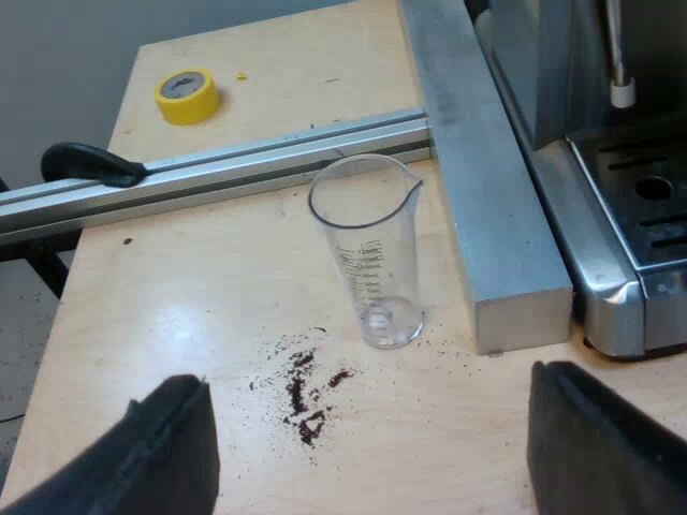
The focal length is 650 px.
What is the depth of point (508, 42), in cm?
43.5
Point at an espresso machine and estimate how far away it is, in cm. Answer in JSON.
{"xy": [590, 72], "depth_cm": 37.5}
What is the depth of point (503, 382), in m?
0.361
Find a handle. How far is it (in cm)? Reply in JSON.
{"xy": [66, 160], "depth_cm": 50.6}
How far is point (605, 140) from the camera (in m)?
0.394
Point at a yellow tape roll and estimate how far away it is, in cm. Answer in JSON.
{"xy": [187, 96], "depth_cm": 57.1}
